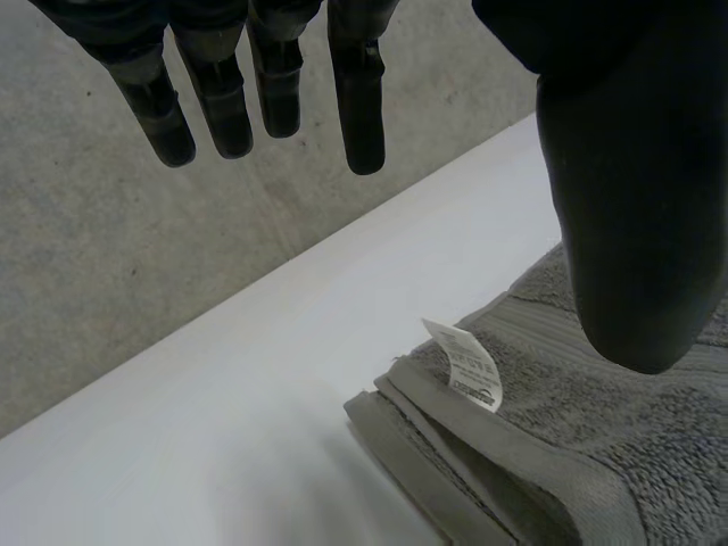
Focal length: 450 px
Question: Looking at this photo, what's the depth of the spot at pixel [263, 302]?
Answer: I'd estimate 605 mm.

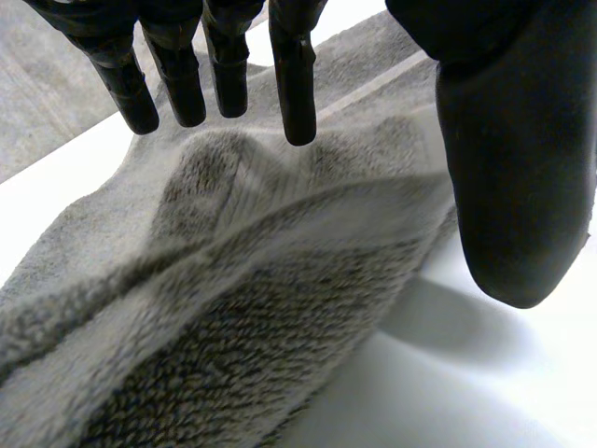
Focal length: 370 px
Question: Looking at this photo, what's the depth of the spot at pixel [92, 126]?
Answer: I'd estimate 644 mm.

